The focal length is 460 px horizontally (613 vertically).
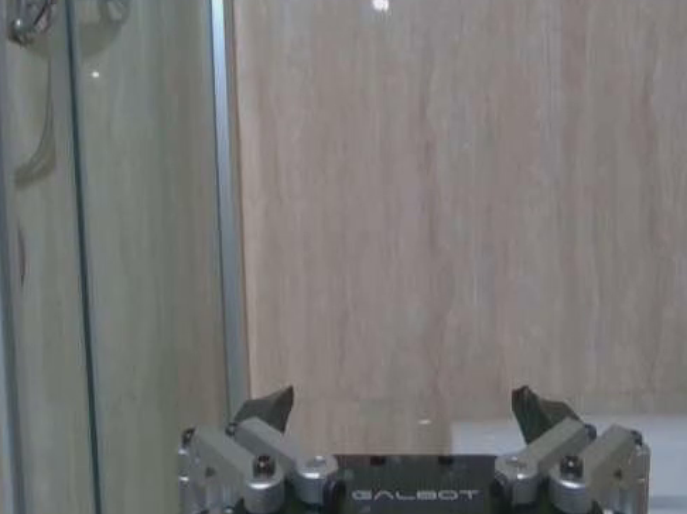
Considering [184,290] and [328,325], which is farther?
[328,325]

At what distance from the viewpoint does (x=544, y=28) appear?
80.1 centimetres

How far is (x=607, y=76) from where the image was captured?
0.79 metres

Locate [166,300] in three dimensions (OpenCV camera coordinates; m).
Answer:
(-0.270, 0.050, 0.731)

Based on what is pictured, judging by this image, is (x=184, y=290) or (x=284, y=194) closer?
(x=184, y=290)

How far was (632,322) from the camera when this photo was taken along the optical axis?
0.80 m

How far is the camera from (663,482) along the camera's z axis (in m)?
0.55

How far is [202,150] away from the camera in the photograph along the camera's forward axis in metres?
0.86

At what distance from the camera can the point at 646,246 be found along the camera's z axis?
2.602 ft

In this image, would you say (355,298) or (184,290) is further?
(355,298)

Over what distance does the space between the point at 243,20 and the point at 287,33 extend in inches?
3.39

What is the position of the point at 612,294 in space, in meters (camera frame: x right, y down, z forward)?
(0.500, 0.052, 0.807)

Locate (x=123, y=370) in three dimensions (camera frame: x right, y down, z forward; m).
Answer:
(-0.284, 0.111, 0.624)

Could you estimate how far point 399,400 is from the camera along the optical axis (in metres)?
0.87

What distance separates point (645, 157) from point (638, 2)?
21.0 cm

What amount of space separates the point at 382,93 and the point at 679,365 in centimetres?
67.0

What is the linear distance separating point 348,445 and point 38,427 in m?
0.52

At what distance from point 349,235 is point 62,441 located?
0.50 meters

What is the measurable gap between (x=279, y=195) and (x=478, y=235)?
381mm

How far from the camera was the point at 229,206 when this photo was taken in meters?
0.88

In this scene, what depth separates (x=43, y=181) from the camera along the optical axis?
1.683 feet
